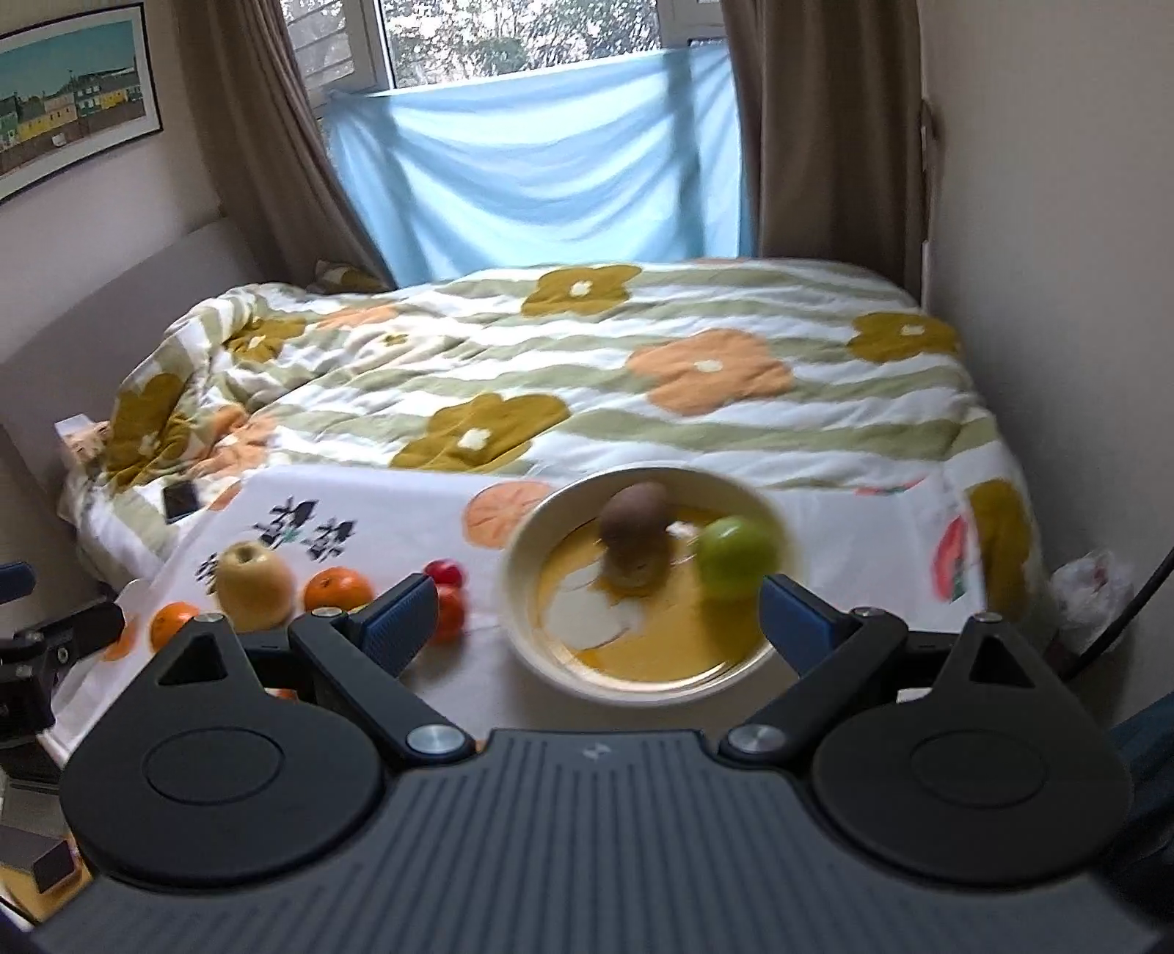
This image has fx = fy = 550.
Given the green apple near <735, 551>, is the small red tomato near <450, 574> left or right of it in the image? Format: JSON
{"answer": "left"}

Is the width of the green apple near <735, 551> smaller than 3 inches? Format: JSON
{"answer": true}

